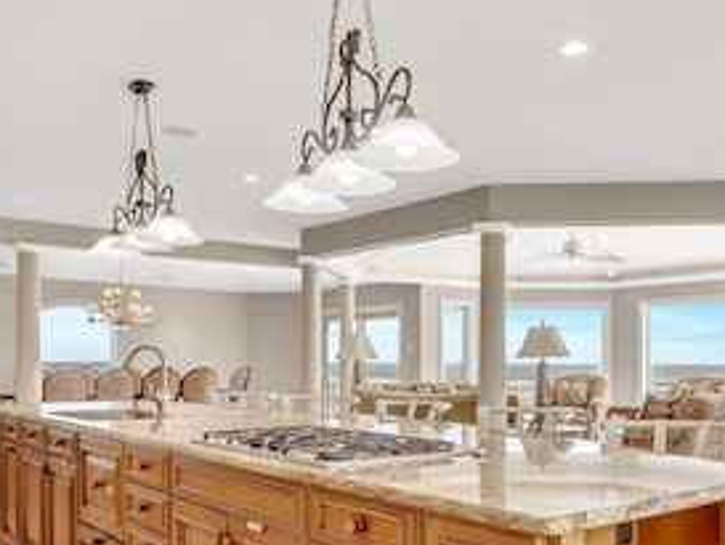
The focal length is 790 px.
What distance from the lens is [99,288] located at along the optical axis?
1300cm

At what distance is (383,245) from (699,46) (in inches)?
163

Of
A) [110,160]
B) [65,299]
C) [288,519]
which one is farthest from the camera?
[65,299]

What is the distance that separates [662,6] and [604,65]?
61 cm

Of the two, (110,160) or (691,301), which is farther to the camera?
(691,301)

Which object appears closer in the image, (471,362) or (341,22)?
(341,22)

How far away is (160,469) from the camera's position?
2643 millimetres

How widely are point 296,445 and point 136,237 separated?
1925 mm

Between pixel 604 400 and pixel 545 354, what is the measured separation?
2.41 meters

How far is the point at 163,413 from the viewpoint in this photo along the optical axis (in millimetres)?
3733

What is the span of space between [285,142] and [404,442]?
3.09 meters

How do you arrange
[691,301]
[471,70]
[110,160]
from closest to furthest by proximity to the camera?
[471,70], [110,160], [691,301]

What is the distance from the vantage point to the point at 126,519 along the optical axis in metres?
2.89

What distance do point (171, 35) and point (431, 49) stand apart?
1.08 m

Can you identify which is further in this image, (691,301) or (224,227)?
(691,301)

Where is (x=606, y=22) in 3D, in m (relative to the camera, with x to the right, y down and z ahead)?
(0.98, -0.98, 3.19)

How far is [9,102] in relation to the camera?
14.7ft

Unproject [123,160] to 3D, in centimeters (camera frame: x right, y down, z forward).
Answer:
(-160, -72, 568)

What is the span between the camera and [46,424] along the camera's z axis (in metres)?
3.73

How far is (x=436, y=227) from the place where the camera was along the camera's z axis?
652 cm

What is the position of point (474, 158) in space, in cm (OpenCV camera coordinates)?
(76, -74, 530)

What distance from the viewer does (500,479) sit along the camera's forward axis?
1.68m

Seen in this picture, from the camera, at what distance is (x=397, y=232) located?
6.95 meters
